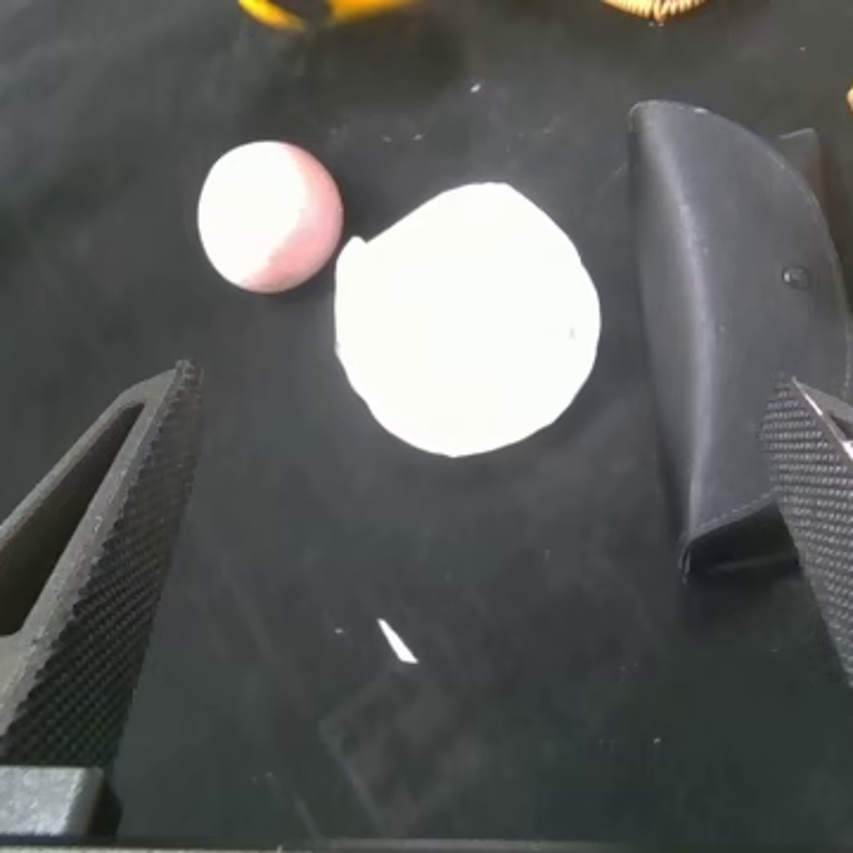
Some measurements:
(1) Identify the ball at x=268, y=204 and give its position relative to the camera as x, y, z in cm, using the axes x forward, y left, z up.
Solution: (34.0, 6.9, 10.1)
